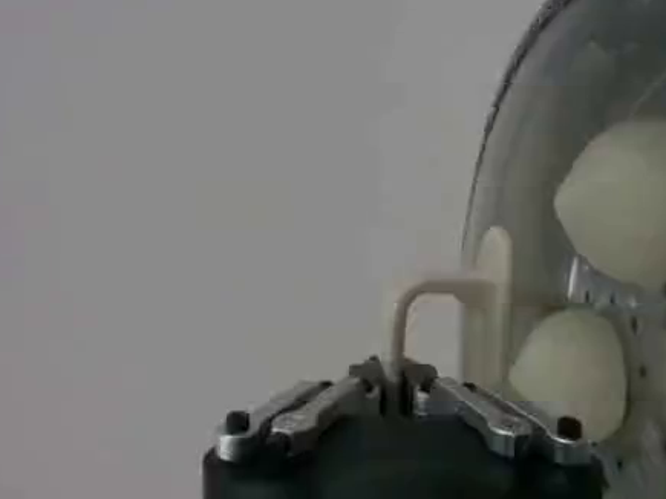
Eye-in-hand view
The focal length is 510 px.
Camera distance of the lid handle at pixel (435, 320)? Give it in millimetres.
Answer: 521 mm.
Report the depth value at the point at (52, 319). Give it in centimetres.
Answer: It's roughly 52 cm from the lens.
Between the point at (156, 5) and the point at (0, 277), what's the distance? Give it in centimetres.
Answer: Close to 31 cm.
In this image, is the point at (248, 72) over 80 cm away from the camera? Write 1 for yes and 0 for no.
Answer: 0
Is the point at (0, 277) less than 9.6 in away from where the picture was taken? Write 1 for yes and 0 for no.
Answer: 0
